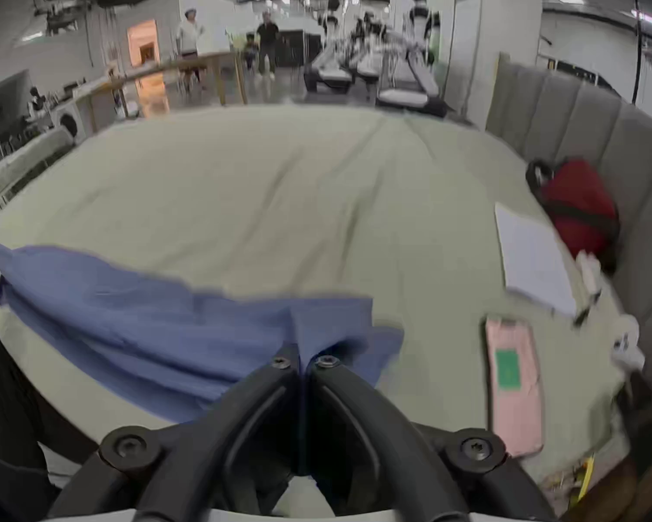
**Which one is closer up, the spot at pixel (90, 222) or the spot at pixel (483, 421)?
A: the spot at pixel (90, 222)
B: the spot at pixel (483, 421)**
B: the spot at pixel (483, 421)

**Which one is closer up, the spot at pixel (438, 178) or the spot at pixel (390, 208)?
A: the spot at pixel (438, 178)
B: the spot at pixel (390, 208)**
B: the spot at pixel (390, 208)

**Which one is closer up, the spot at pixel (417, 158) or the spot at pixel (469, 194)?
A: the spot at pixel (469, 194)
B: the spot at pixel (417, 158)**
A: the spot at pixel (469, 194)

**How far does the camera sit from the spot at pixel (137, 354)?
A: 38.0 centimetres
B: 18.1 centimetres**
B: 18.1 centimetres

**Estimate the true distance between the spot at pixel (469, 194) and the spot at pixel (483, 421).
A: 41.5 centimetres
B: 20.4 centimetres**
A: 41.5 centimetres

